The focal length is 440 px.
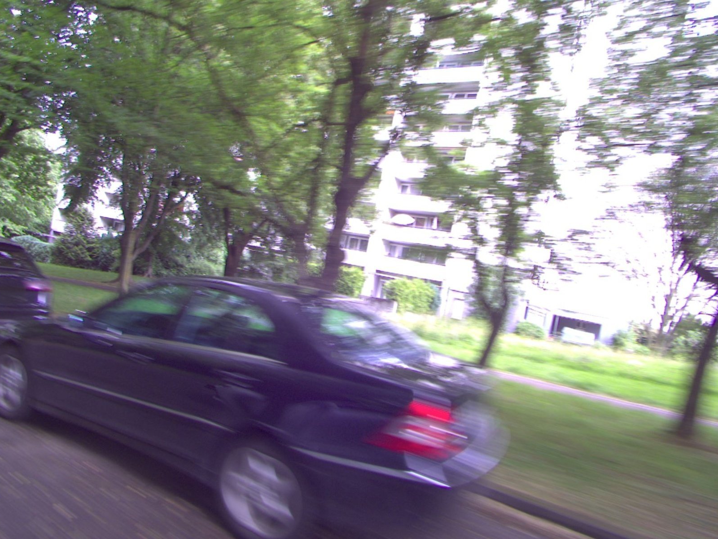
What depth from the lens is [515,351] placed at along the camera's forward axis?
1389 centimetres

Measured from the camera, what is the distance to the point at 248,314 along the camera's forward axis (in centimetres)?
278

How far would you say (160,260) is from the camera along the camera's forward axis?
33164 mm

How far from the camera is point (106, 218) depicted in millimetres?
50823

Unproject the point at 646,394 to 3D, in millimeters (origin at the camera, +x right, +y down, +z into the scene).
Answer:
(6860, 2856, 10335)

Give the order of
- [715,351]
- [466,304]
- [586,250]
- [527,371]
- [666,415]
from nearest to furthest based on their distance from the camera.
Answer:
[715,351]
[586,250]
[666,415]
[527,371]
[466,304]

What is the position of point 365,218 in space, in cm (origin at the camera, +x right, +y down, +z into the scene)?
(18, -121, 1112)

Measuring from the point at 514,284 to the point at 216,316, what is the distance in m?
4.70

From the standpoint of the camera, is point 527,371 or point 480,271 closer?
point 480,271

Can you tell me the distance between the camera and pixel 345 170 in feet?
17.8

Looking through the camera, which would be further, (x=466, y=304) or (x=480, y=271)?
(x=466, y=304)

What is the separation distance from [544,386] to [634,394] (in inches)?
88.5

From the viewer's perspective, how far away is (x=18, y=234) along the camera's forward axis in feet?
142

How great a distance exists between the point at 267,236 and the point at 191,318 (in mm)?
15669

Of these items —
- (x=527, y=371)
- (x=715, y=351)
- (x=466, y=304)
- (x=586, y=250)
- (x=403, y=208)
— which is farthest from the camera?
(x=403, y=208)

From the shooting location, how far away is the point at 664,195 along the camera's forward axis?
6056 millimetres

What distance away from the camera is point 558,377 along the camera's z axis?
10987 millimetres

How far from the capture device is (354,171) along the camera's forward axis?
5.86 metres

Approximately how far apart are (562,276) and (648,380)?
7.74 m

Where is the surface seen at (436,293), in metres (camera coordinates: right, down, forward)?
(5.78, 1.74, 32.75)

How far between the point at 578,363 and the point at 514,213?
7735mm

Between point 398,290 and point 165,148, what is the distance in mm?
21366

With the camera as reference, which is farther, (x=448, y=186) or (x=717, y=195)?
(x=448, y=186)
